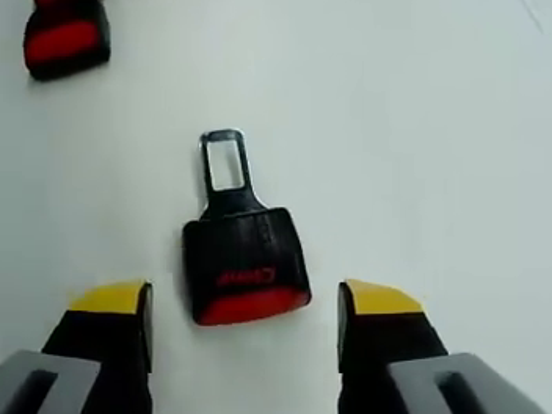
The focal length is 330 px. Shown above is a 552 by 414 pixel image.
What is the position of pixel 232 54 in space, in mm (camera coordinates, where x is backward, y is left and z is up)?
(-187, 25, 93)

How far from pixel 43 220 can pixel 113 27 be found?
133 mm

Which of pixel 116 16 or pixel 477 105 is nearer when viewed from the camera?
pixel 116 16

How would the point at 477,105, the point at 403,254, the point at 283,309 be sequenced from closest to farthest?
the point at 283,309
the point at 403,254
the point at 477,105

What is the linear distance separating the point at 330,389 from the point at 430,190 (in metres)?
0.128

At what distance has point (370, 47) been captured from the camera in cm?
21.3

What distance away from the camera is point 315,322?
6.27 inches

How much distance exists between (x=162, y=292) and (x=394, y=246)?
0.404 ft

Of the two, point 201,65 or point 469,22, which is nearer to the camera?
point 201,65

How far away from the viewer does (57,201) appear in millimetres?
146

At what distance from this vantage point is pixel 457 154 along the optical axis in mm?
204

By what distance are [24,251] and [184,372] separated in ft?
0.331

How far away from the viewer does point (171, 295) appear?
0.487 feet

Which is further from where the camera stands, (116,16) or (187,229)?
(116,16)

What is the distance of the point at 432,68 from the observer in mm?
222

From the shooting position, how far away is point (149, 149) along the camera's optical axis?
16.3 centimetres

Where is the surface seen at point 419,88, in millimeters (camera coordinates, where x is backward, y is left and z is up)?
(-212, -105, 80)

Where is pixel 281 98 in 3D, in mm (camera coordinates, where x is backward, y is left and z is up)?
(-186, -4, 63)

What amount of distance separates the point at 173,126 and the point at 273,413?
159 mm

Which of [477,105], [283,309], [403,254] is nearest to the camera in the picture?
[283,309]

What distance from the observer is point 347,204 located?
0.178 m

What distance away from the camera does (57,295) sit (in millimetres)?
135

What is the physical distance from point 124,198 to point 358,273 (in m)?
0.126
